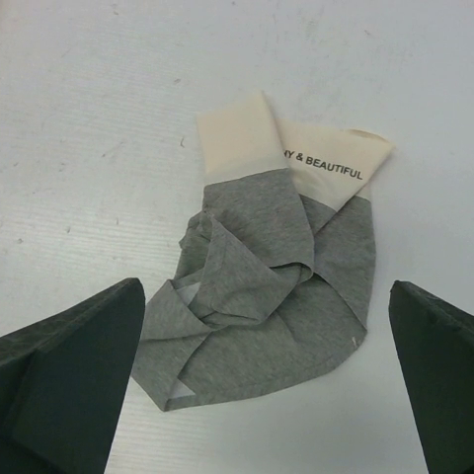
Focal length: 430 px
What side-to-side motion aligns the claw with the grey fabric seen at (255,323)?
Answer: The TCP must translate sideways to align with the grey fabric seen at (255,323), by 1.1 cm to the left.
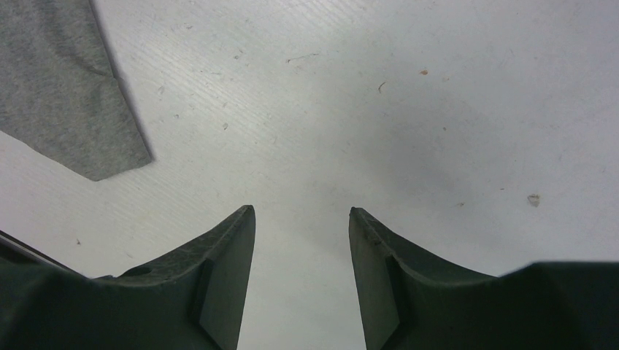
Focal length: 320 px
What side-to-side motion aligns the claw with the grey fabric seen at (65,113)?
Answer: The TCP must translate sideways to align with the grey fabric seen at (65,113), by 18.8 cm to the left.
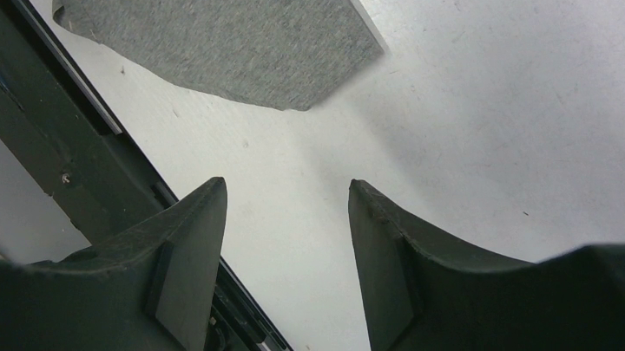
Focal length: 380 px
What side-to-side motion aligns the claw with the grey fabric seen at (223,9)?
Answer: The TCP must translate sideways to align with the grey fabric seen at (223,9), by 3.7 cm to the left.
